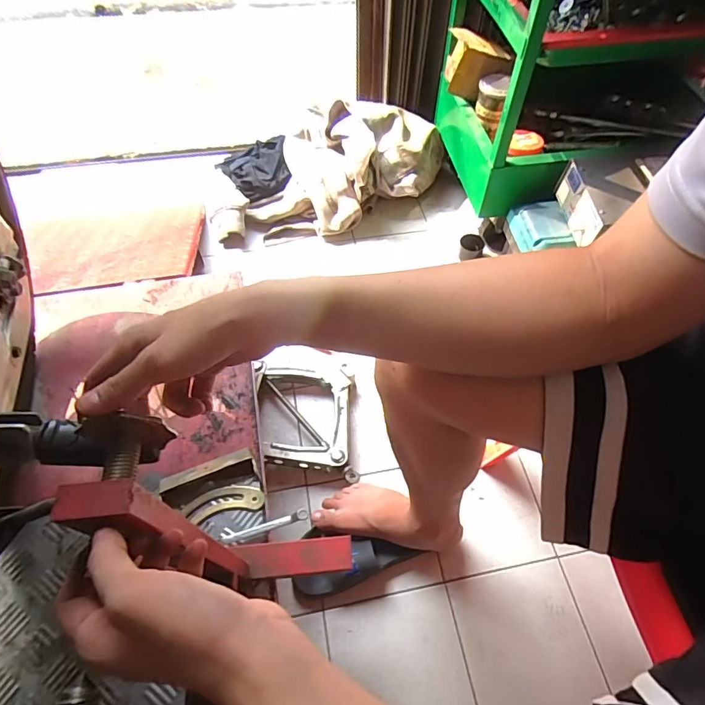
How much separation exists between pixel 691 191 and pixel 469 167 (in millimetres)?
912

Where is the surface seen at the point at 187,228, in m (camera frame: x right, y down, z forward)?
(-0.363, -0.273, 1.015)

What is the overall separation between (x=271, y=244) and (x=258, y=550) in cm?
74.2

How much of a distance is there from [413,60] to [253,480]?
50.33 inches

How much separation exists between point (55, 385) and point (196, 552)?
542 mm

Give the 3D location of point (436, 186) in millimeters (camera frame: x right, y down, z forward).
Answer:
(218, -430, 1168)

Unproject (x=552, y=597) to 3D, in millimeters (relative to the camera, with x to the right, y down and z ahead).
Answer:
(317, 388, 701)

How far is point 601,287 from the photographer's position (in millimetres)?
283

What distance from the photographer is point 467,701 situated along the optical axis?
64.1 centimetres

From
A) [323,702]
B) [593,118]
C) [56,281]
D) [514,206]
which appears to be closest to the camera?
[323,702]

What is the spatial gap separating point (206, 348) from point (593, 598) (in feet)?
2.393

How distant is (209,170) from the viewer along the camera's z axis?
1158mm

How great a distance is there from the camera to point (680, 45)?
0.765 metres

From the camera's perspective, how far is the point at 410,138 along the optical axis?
1092mm

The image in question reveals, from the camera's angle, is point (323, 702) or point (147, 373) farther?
point (147, 373)

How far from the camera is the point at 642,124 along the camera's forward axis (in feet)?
3.188

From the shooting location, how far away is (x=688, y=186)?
0.229 meters

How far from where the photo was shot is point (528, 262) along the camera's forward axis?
30.1 cm

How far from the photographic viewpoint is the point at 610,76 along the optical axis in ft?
3.303

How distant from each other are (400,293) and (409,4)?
1187mm

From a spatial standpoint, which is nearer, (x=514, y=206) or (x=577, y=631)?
(x=577, y=631)

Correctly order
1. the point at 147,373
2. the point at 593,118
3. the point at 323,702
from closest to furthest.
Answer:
the point at 323,702 < the point at 147,373 < the point at 593,118

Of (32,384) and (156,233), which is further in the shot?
(156,233)
